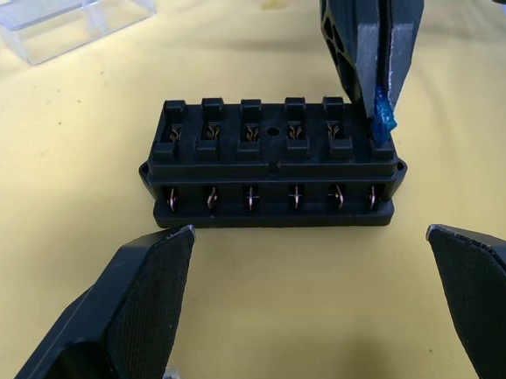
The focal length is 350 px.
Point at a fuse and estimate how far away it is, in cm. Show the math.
Position in the image: (383, 113)
Endpoints: (382, 143), (387, 95)
Size in pixels = √((387 − 382)² + (143 − 95)²) = 48 px
Physical size ≈ 1.8 cm
Distance = focal length × physical size / size in pixels = 350 × 1.8 / 48 = 13.1 cm
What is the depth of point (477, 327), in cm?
7.7
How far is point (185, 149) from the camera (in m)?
0.13
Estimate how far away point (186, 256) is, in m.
0.10
